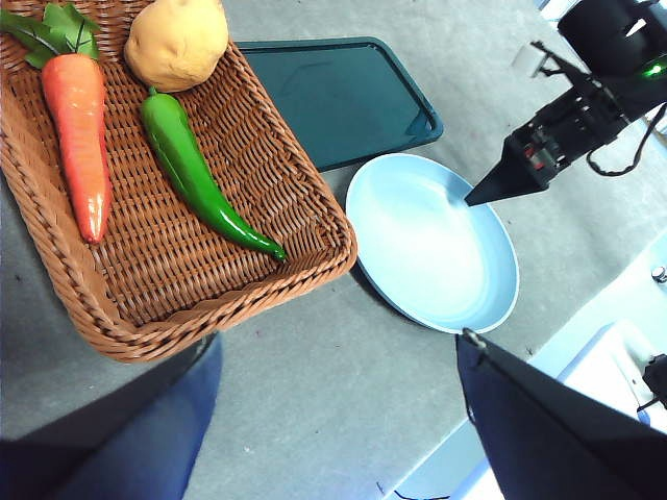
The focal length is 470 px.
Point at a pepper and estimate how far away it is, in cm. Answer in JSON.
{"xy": [194, 175], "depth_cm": 34.9}
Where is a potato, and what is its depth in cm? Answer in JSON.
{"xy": [177, 43], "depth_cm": 35.5}
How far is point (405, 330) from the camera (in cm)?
41.5
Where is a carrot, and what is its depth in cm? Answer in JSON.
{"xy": [80, 130], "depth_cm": 31.7}
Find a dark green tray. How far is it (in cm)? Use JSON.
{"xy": [344, 93], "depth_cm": 53.0}
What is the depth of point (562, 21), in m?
0.363
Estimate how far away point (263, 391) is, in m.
0.333
